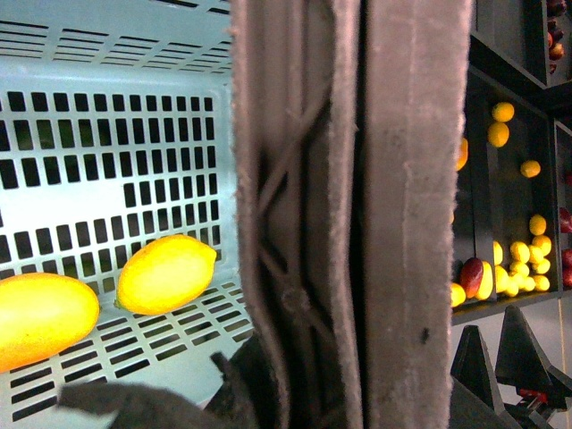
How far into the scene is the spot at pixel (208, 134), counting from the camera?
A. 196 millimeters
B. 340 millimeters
B
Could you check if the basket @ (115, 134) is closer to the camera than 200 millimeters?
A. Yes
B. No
B
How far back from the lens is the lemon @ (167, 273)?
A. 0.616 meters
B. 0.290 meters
B
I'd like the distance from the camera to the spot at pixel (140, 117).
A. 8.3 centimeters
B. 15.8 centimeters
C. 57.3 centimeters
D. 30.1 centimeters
D
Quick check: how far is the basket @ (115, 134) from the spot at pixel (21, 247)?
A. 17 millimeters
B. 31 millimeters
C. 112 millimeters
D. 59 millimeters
C
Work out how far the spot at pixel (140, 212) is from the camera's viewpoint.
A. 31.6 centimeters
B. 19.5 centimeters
A
